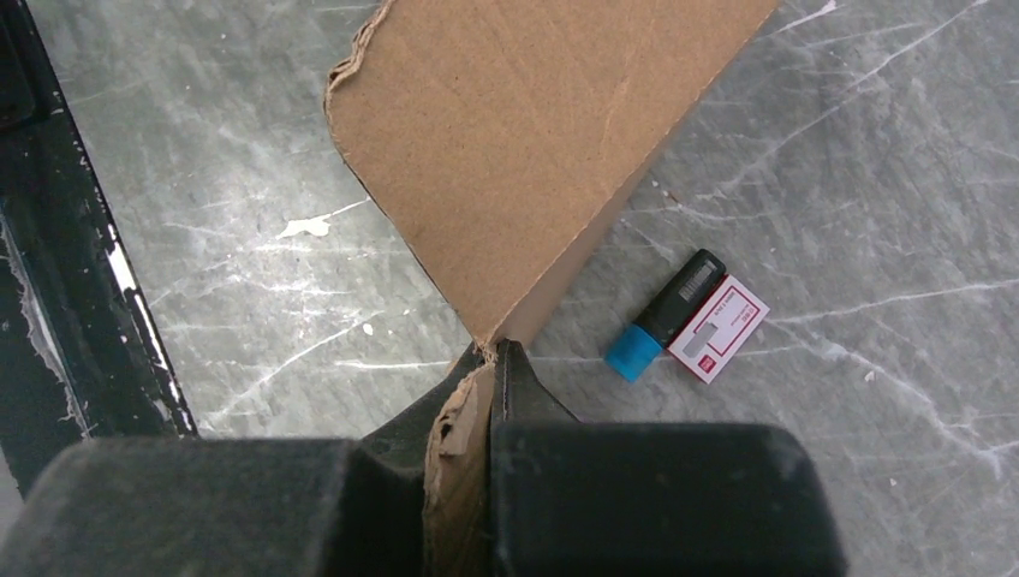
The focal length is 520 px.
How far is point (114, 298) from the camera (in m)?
0.356
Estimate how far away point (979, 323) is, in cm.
37.8
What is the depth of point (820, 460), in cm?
36.9
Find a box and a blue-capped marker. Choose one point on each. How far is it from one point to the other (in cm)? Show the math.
Box: pixel (705, 345), depth ≈ 35.5 cm
Blue-capped marker: pixel (667, 315), depth ≈ 35.5 cm
Gap in the image plane ≈ 3.3 cm
Depth gap = 35.5 - 35.5 = 0.0 cm
Straight-line distance = sqrt(gap in the image plane^2 + depth gap^2) = sqrt(3.3^2 + 0.0^2) = 3.3 cm
